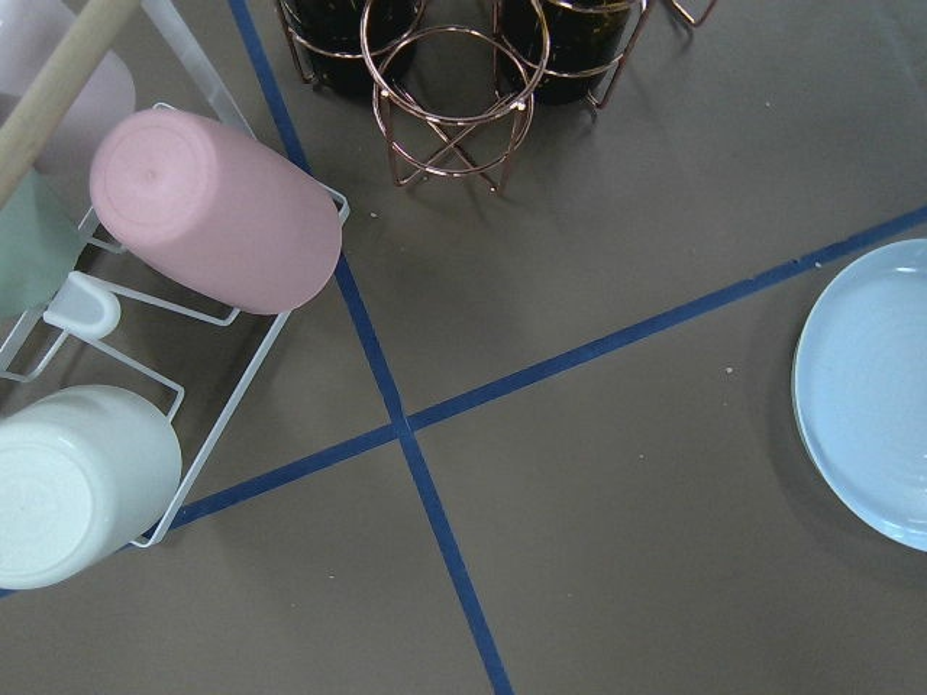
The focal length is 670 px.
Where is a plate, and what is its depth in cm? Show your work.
Location: (861, 354)
Opposite edges: (859, 258), (859, 516)
Size in the image = 516 − 258 = 258 px
Physical size ≈ 15.5 cm
Distance = focal length × physical size ÷ size in the image = 670 × 15.5 ÷ 258 = 40.3 cm
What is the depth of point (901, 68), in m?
0.448
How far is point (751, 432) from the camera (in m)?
0.411
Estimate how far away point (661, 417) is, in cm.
40.9
